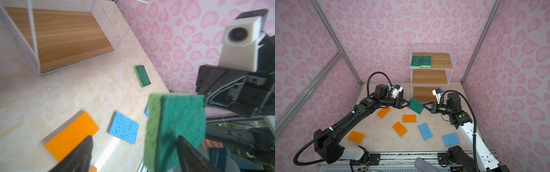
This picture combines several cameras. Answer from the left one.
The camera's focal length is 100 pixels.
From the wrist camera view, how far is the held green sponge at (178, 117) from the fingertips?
5.0 cm in a straight line.
